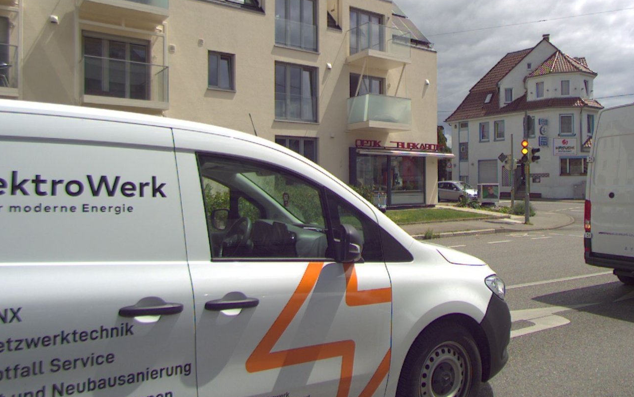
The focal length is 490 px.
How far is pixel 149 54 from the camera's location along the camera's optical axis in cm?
1608

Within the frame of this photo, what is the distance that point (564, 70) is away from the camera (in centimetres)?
3944

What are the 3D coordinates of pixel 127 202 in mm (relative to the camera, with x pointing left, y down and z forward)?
(813, 12, 2160)

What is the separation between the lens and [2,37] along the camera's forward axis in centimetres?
1411

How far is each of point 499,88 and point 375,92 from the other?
28615mm

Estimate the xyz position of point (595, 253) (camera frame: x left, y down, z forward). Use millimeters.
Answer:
(-3811, 726, 6526)

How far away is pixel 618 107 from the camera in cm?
629

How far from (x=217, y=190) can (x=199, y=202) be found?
0.17 metres

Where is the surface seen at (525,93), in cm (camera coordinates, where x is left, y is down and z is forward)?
(-1840, -891, 4179)

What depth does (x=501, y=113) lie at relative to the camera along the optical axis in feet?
143

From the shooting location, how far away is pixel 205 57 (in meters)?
17.4

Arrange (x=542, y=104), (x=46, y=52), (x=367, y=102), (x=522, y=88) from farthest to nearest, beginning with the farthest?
(x=522, y=88), (x=542, y=104), (x=367, y=102), (x=46, y=52)

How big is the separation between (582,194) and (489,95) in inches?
1640

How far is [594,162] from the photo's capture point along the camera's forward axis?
6615mm

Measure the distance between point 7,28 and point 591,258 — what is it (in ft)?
50.7

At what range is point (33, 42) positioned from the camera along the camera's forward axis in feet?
47.2

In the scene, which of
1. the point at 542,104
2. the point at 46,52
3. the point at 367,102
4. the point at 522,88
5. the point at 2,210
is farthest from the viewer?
the point at 522,88

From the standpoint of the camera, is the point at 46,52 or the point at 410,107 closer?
the point at 46,52

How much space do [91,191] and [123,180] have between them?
5.2 inches

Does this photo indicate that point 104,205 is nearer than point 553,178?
Yes

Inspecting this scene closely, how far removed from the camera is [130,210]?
215cm

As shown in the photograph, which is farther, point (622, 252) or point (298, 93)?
point (298, 93)

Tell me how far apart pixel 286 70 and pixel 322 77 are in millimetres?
1581
